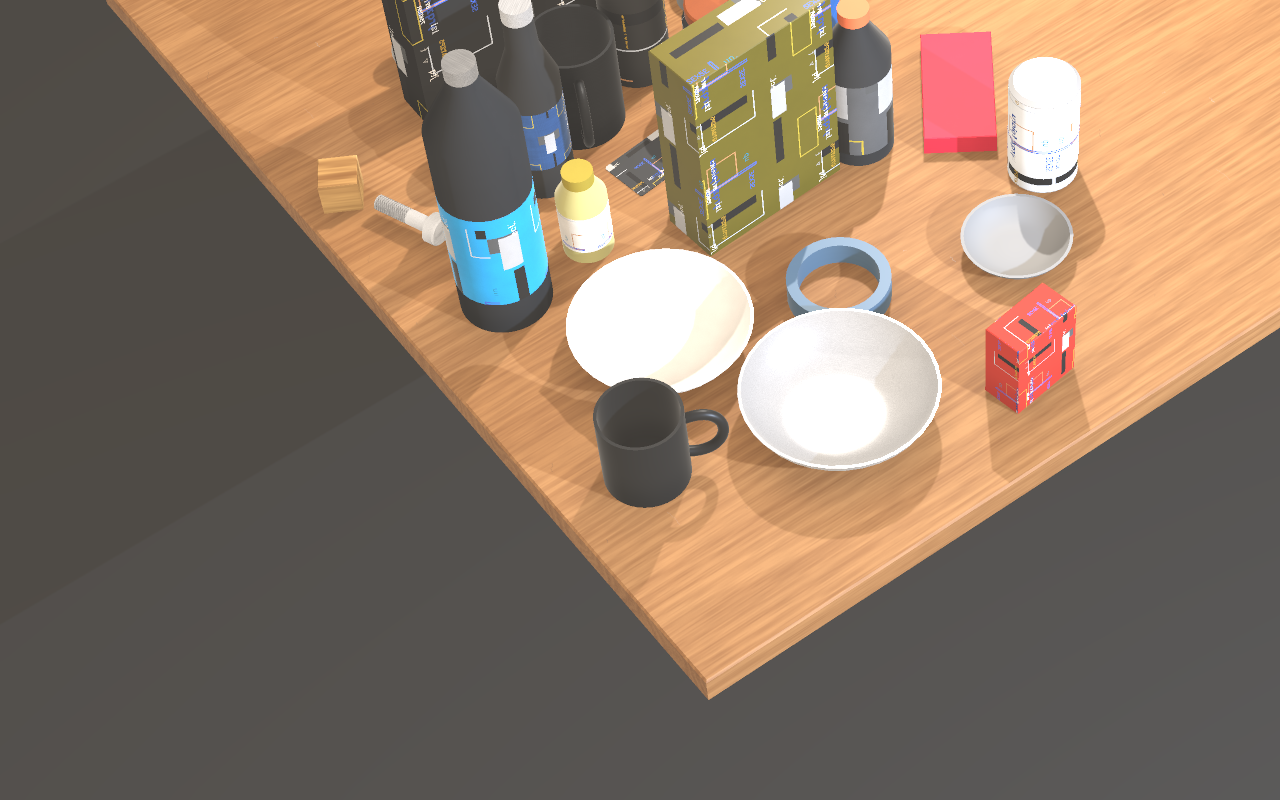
I'd like the distance from the camera to the mug at (648, 441). Measure in m. Answer in a sentence.

The picture puts the mug at (648, 441) at a depth of 2.50 metres.

Camera distance of the bottle at (583, 213)? Measure in m. Answer in a sentence.

The picture puts the bottle at (583, 213) at a depth of 2.59 metres.

From the camera, how far is the spot at pixel (337, 679)? Measure in m. Answer in a sentence.

The range from the camera to the spot at pixel (337, 679) is 3.14 metres.

So how far is the mug at (648, 441) from the can at (1043, 124)? Measure in m. Answer in a sentence.

distance from the mug at (648, 441) to the can at (1043, 124) is roughly 0.47 metres

what is distance of the can at (1043, 124) to the camera
Measure in m. Answer in a sentence.

The scene depth at the can at (1043, 124) is 2.56 metres.

How far does the camera sit from the spot at pixel (1033, 149)? Measure in m. Answer in a sentence.

Seen from the camera, the spot at pixel (1033, 149) lies at a depth of 2.59 metres.

